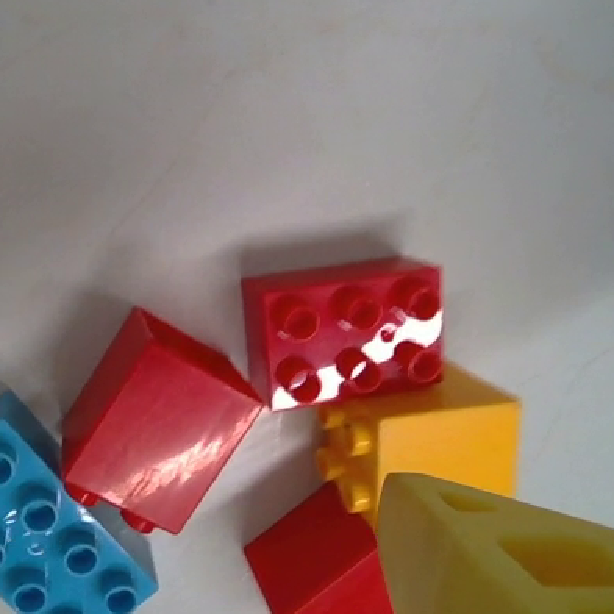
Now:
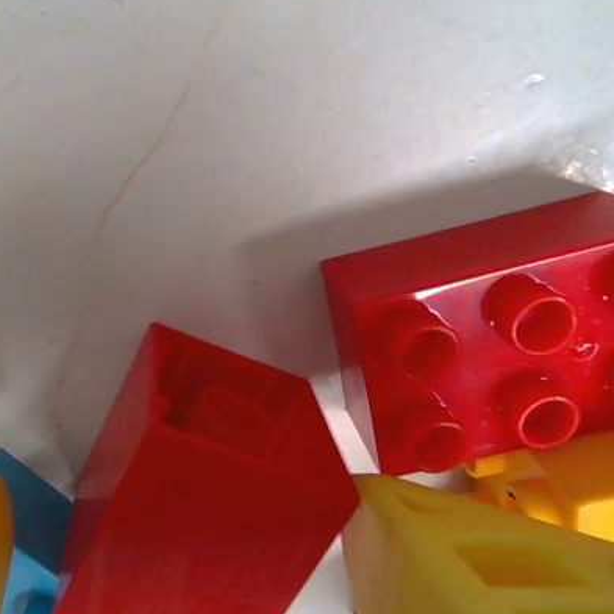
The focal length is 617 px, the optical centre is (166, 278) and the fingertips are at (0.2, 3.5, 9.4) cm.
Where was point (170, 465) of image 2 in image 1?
[156, 367]
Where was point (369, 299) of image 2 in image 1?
[270, 291]
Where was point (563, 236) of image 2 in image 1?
[377, 271]
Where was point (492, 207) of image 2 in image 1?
[341, 257]
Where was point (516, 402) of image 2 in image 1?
[349, 364]
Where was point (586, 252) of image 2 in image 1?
[389, 277]
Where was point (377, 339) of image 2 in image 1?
[272, 316]
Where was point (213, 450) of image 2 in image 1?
[182, 360]
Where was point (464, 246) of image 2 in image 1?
[325, 273]
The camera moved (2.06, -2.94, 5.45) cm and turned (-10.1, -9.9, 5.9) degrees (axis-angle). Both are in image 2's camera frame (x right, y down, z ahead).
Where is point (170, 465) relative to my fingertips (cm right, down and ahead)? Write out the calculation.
In image 1: (156, 367)
Lens distortion: small
Without the rotation = (156, 367) rotated by (10.1, 9.9, -5.9) degrees = (267, 253)
Shift in y = 253 - 465 = -212 px
Pixels from centre = 253 - 278 = -25 px
Depth = (focal length × move down - pixels from centre × move ahead) / shift = (617 × (-2.94) - (-25) × 5.45) / (-212) = (-1813.98 - (-136.25)) / (-212) = -1677.73 / (-212) = 7.9 cm
Right of the camera = (x - centre x) × depth / focal length = (170 - 166) × 7.9 / 617 = 0.1 cm
Down from the camera = (y - centre y) × depth / focal length = (465 - 278) × 7.9 / 617 = 2.4 cm
From the fingertips = (right, down, depth) - fingertips = (0.1, 2.4, 7.9) - (0.2, 3.5, 9.4) = (-0.1, -1.1, -1.5) cm
Between the fingers? maybe
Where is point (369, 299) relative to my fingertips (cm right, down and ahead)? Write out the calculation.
In image 1: (270, 291)
Lens distortion: small
Without the rotation = (270, 291) rotated by (10.1, 9.9, -5.9) degrees = (382, 162)
Shift in y = 162 - 299 = -137 px
Pixels from centre = 162 - 278 = -116 px
Depth = (focal length × move down - pixels from centre × move ahead) / shift = (617 × (-2.94) - (-116) × 5.45) / (-137) = (-1813.98 - (-632.2)) / (-137) = -1181.78 / (-137) = 8.6 cm
Right of the camera = (x - centre x) × depth / focal length = (369 - 166) × 8.6 / 617 = 2.8 cm
Down from the camera = (y - centre y) × depth / focal length = (299 - 278) × 8.6 / 617 = 0.3 cm
From the fingertips = (right, down, depth) - fingertips = (2.8, 0.3, 8.6) - (0.2, 3.5, 9.4) = (2.6, -3.2, -0.8) cm
Between the fingers? no
